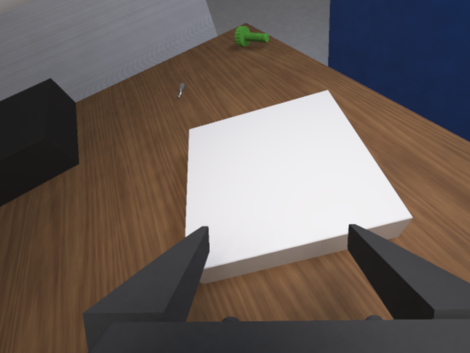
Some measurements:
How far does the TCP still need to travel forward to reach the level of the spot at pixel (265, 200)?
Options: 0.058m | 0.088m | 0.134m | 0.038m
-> 0.088m
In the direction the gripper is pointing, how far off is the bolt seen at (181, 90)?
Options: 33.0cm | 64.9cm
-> 33.0cm
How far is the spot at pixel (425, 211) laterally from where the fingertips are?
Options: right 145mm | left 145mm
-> right 145mm
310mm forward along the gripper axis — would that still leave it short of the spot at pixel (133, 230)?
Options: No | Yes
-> No
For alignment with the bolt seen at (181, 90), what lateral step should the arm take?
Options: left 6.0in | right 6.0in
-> left 6.0in
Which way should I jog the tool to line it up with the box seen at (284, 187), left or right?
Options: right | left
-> right
